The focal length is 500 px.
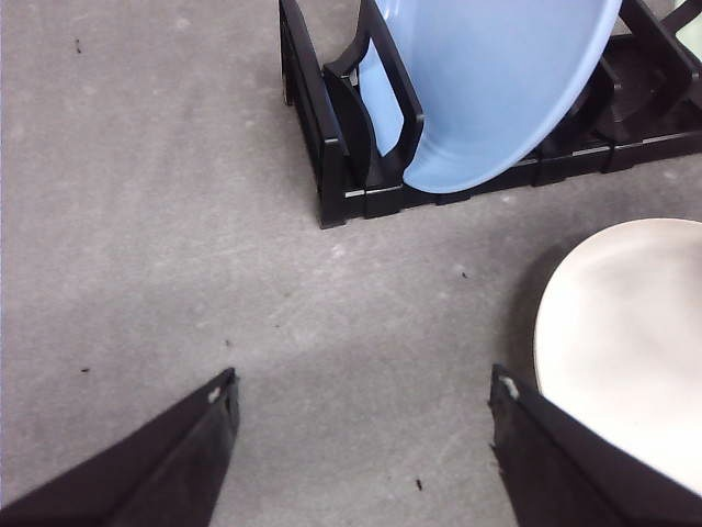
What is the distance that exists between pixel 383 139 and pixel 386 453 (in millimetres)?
194

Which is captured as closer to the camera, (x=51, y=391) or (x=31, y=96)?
(x=51, y=391)

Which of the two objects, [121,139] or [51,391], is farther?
[121,139]

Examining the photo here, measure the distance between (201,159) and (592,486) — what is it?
0.315 m

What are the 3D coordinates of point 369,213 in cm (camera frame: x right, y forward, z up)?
(0.2, 32.2, 3.2)

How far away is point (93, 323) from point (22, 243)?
72 millimetres

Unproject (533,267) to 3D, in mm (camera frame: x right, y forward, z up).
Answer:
(109, 322, -3)

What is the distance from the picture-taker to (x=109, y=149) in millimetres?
333

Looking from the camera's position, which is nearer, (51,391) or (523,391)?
(523,391)

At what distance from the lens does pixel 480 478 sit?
257 mm

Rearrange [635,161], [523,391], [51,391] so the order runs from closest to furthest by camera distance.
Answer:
[523,391]
[51,391]
[635,161]

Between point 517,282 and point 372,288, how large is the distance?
0.092 m

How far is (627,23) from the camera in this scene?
33.3 cm

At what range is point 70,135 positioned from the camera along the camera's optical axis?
33.5cm

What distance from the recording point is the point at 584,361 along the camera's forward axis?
11.18 inches

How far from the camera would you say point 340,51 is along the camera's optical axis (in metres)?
0.400

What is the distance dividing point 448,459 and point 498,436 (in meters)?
0.157

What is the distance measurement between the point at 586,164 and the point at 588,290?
0.333 feet

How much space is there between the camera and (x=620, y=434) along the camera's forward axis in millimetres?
271

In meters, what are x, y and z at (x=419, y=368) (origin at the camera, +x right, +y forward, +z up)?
(0.031, 0.282, -0.060)

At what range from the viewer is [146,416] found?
256 mm

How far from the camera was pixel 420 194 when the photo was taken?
0.324 m

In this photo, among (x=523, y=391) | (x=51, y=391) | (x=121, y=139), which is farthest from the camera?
(x=121, y=139)
